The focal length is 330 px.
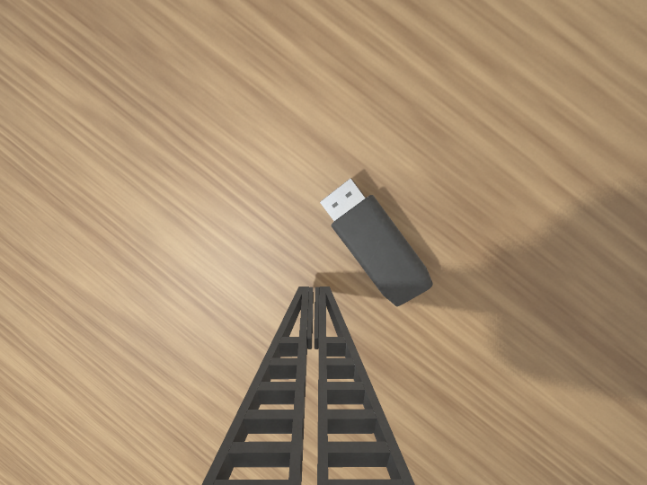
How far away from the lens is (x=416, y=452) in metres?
0.14

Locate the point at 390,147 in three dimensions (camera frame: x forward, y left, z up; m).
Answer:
(0.113, -0.023, 0.033)

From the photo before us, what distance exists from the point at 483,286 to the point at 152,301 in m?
0.15

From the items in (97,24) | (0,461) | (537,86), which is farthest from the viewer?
(0,461)

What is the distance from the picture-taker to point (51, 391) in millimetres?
196

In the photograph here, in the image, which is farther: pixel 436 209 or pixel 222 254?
pixel 222 254

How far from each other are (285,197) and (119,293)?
4.04 inches

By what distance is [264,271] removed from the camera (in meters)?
0.14

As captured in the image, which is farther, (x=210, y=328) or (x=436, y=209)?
(x=210, y=328)

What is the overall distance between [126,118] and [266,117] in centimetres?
6.2

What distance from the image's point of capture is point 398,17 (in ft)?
0.34

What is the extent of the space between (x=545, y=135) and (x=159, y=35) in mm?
139

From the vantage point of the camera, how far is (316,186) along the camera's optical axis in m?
0.12

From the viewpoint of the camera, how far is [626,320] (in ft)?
0.36

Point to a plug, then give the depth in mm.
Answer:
[376,243], 115 mm

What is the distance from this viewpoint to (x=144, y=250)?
151mm

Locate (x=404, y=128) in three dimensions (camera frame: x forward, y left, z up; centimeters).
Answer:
(11.0, -2.7, 3.8)

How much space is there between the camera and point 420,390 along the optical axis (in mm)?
135
